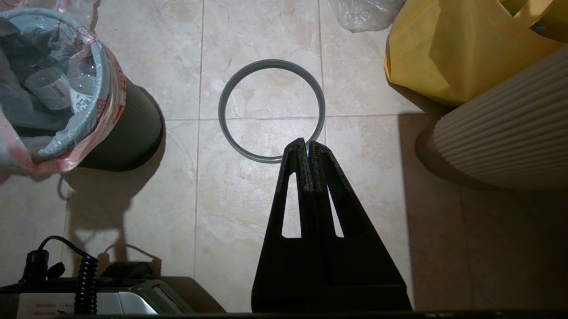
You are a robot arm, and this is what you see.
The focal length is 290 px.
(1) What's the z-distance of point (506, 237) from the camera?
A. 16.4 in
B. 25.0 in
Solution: B
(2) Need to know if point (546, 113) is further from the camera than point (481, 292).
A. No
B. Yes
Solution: A
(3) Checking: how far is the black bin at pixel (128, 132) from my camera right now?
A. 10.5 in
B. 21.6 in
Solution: B
